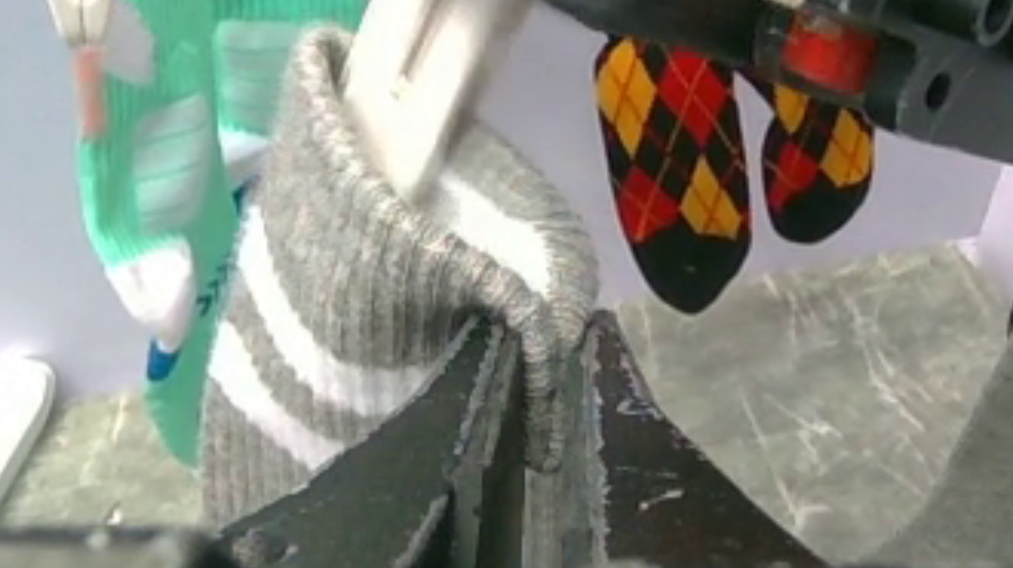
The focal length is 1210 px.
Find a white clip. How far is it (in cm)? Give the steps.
Location: (440, 19)
Endpoints: (358, 36), (474, 100)
Span in the image = √((474 - 358)² + (100 - 36)²) = 132 px
Physical span ≈ 1.7 cm
Distance = focal length × physical span / span in the image = 1210 × 1.7 / 132 = 15.6 cm
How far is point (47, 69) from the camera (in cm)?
56.9
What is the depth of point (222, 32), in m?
0.498
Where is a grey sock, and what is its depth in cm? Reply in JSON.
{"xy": [357, 280], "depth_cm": 14.9}
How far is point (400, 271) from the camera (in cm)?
14.5
